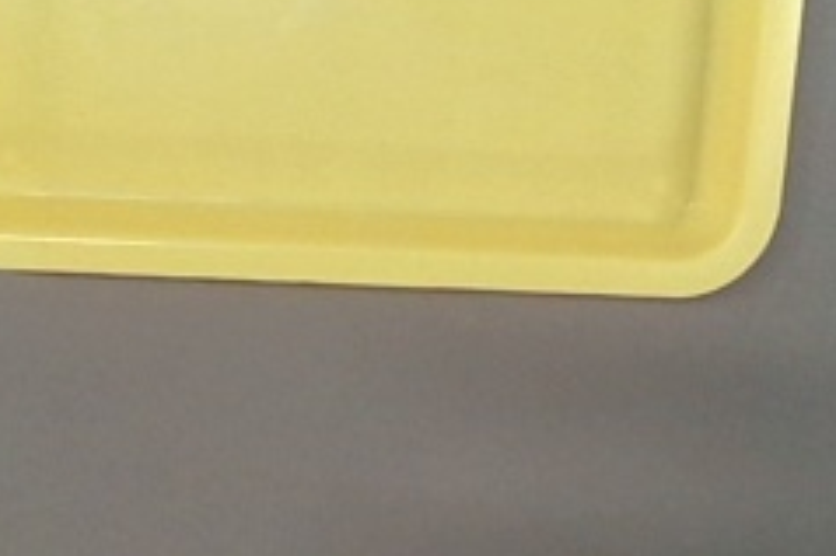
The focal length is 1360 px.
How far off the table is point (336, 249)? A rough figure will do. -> 2 cm
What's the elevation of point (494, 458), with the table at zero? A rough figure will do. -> 0 cm
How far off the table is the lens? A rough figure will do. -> 53 cm
